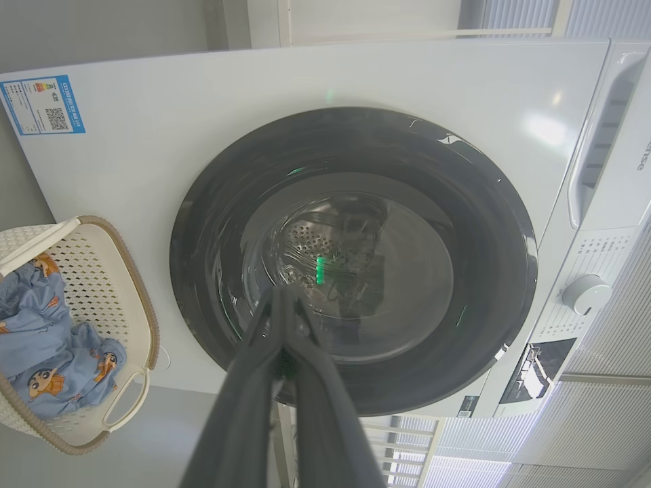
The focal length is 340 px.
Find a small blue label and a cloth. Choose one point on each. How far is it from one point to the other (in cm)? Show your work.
Small blue label: pixel (39, 97), depth ≈ 38.8 cm
Cloth: pixel (61, 361), depth ≈ 43.7 cm
Difference in the image plane ≈ 33.1 cm
Depth difference = 43.7 - 38.8 = 4.9 cm
Total distance = √(difference in the image plane² + depth difference²) = √(33.1² + 4.9²) = 33.5 cm
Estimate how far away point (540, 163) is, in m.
0.365
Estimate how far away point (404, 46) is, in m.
0.325
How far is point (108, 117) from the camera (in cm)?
39.3
